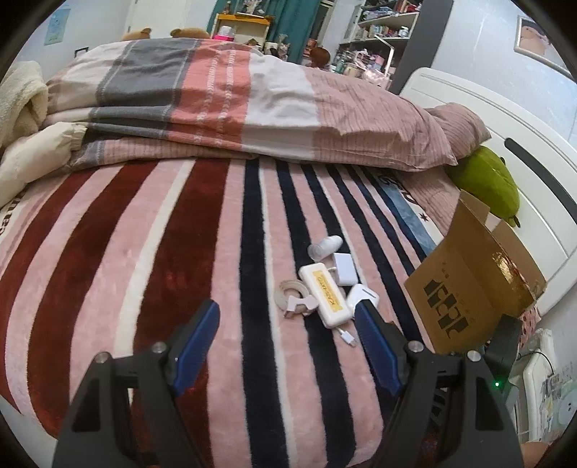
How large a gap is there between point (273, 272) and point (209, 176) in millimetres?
229

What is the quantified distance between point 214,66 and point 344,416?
68.1 cm

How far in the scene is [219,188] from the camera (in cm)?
35.9

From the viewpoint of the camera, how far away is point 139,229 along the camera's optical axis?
24.7cm

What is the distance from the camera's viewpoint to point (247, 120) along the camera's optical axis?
15.56 inches

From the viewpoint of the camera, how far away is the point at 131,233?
0.238m

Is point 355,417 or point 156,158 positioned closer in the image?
point 355,417

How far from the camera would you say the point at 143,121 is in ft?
1.048

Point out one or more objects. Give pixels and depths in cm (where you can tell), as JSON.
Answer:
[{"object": "green plush", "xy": [487, 180]}, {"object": "open cardboard box", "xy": [465, 284], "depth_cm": 20.2}]

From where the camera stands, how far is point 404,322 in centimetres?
26.4

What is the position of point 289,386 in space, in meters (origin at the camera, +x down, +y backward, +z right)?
(0.134, -0.176, 0.002)

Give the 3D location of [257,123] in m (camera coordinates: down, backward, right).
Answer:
(-0.245, -0.400, -0.061)

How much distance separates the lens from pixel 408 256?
37.3cm

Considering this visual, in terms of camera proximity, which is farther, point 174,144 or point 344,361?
point 174,144

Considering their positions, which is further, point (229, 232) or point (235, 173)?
point (235, 173)

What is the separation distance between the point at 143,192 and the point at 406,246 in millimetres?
489

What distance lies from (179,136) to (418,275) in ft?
1.604

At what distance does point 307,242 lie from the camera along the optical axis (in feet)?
1.059
